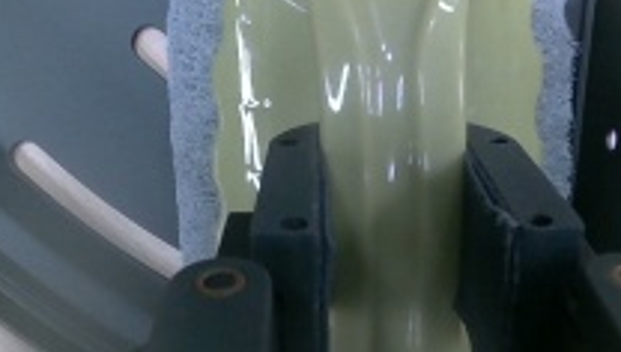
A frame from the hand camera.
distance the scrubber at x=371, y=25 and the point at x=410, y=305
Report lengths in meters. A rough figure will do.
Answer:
0.04 m.
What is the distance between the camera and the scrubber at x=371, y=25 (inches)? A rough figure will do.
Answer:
4 in.
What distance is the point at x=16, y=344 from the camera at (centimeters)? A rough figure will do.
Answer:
17 cm.
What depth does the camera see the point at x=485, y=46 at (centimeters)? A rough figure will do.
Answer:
11 cm.
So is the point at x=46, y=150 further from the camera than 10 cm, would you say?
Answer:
Yes.
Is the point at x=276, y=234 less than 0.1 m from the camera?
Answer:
Yes.
